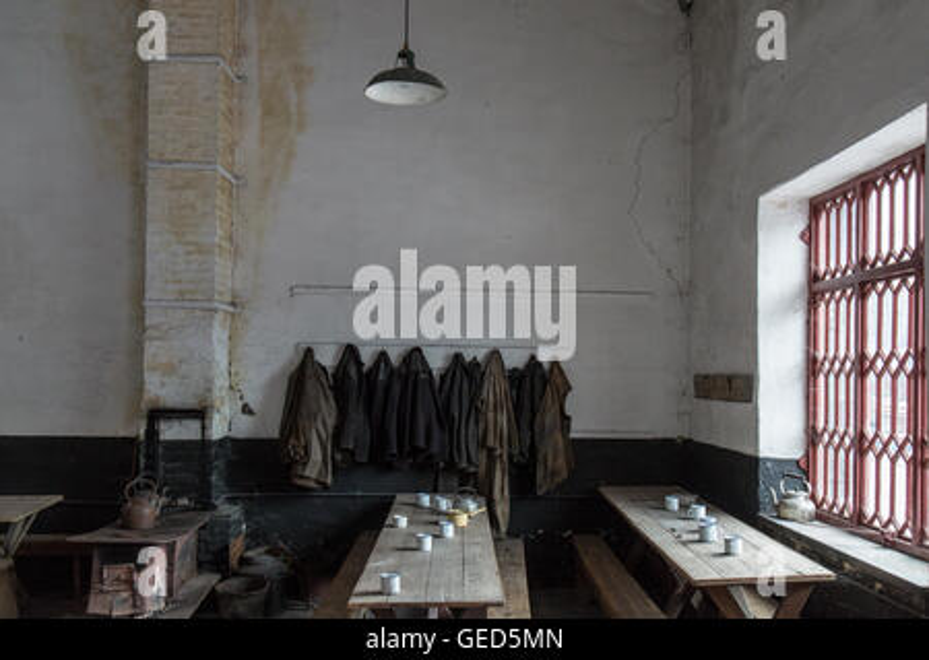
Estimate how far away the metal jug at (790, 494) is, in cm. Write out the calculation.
Edges: (792, 472), (792, 521)
Physical size: about 29.7 cm
Size in pixels = 521 - 472 = 49 px
Focal length: about 740 px
Depth = focal length * physical size / size in pixels = 740 * 29.7 / 49 = 448.5 cm
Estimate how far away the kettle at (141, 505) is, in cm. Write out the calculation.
Edges: (141, 475), (141, 530)
Physical size: about 36.6 cm
Size in pixels = 530 - 475 = 55 px
Depth = focal length * physical size / size in pixels = 740 * 36.6 / 55 = 492.4 cm
